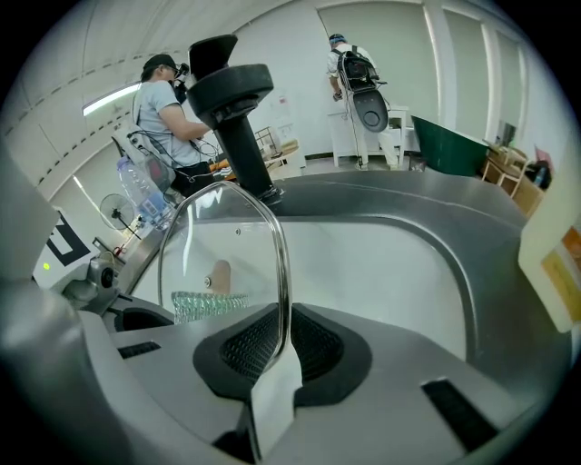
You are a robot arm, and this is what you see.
**Which one is farther, camera-wise: the spot at (359,236) or the spot at (222,183)?**
The more distant is the spot at (222,183).

**What distance is the spot at (231,135) from the camera at in cm?**
Close to 13 cm.

**Determine the additional camera distance of the spot at (320,211) over the spot at (279,325). I need it in cm.**
Roughly 3 cm farther from the camera.

**What's the depth to the spot at (235,231) in cm?**
Close to 16 cm.

**From the camera, how far is the spot at (240,160) in cm?**
It's 14 cm away.

**Determine the distance from the spot at (359,236) to the spot at (222,183). I need it in cm.**
Estimated: 17 cm.

